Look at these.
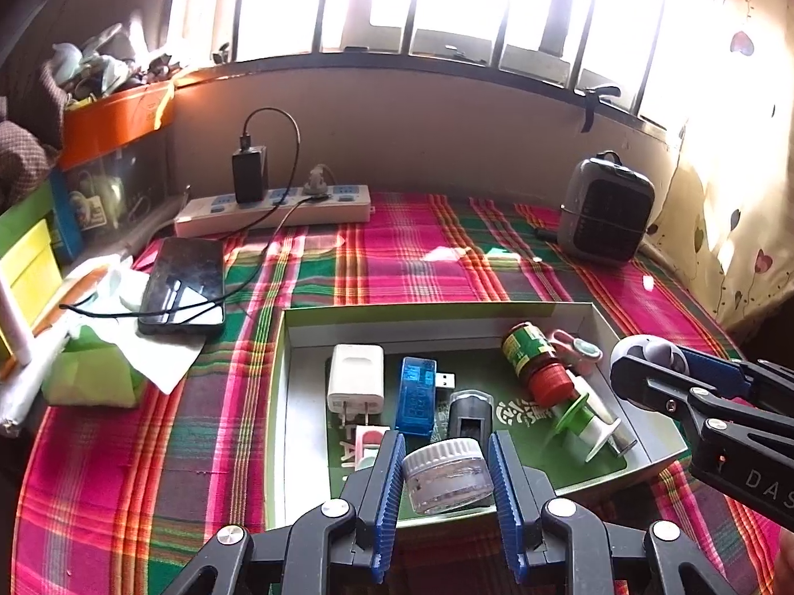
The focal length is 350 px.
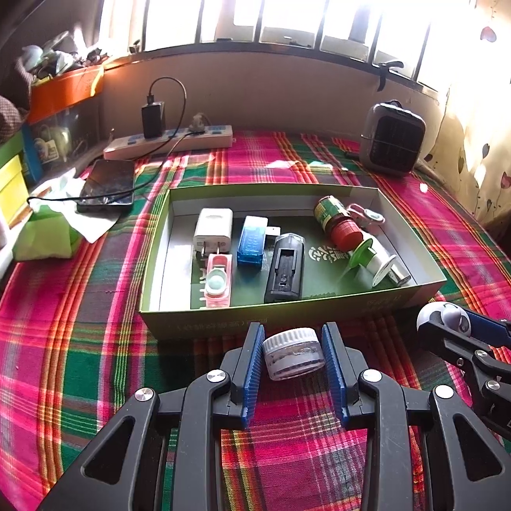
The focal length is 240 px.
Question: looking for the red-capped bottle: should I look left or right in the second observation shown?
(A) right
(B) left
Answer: (A) right

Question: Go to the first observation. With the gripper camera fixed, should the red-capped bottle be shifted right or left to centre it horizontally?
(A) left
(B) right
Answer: (A) left

